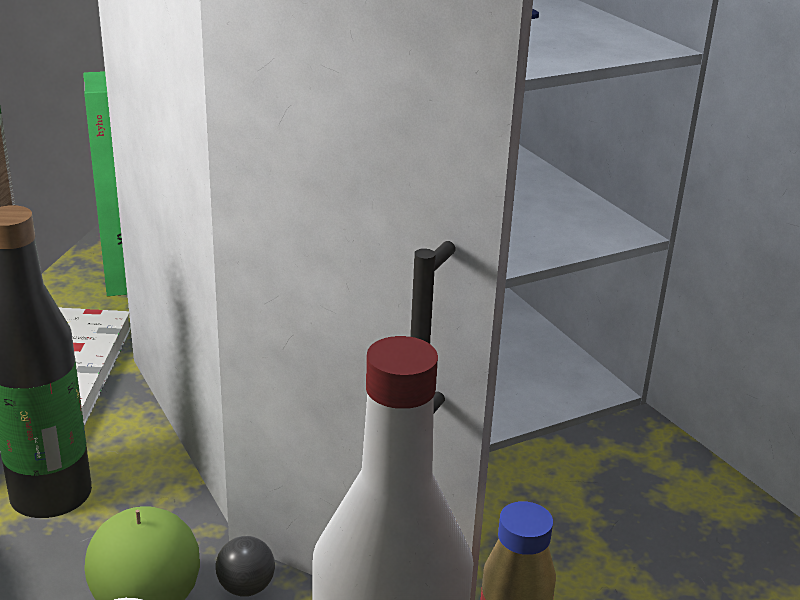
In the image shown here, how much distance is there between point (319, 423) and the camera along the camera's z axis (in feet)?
2.295

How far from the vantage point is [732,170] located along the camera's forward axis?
81.5cm

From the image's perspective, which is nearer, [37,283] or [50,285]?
[37,283]

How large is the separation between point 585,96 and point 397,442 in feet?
1.799

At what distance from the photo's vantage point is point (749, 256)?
32.30 inches

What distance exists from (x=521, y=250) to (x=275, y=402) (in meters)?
0.252

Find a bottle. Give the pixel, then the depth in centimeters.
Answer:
(37,383), 75.5 centimeters

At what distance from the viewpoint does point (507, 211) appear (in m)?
0.576

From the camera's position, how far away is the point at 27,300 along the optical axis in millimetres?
738

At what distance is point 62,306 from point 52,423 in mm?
317

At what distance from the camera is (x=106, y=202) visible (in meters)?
1.041

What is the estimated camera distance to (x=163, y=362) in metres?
0.892

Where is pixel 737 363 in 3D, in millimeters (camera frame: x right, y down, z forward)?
(261, 49, 857)

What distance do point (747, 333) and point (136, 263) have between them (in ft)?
1.592

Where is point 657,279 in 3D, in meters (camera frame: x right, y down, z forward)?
(0.211, -0.017, 0.907)

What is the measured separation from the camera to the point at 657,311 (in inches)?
36.09

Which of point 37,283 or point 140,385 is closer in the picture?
point 37,283

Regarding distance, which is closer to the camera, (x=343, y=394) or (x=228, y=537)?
(x=343, y=394)
